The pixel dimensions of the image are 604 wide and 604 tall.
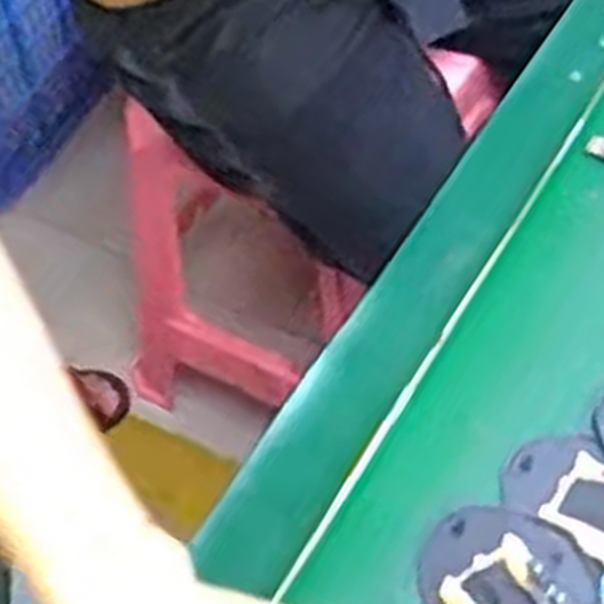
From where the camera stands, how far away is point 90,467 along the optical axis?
435 millimetres

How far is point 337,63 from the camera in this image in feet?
3.376

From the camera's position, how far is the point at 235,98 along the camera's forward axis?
990 mm

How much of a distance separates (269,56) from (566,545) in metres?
0.535

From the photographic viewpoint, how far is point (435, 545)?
58.4 centimetres

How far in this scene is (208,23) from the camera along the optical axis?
99.8 cm

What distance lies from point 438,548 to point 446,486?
0.035 metres

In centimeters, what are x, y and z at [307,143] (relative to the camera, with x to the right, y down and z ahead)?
(0.5, -12.4, 97.3)

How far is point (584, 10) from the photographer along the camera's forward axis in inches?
31.93

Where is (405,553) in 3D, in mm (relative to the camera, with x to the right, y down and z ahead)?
(48, 118, 584)

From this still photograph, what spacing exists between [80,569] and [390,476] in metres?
0.219

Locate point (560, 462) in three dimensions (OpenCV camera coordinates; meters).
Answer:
(0.126, 0.079, 0.603)

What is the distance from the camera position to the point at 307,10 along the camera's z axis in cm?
105.5

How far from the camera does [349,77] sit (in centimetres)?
101.8

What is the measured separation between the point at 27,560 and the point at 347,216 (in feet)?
1.954

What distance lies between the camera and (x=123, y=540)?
0.438 m
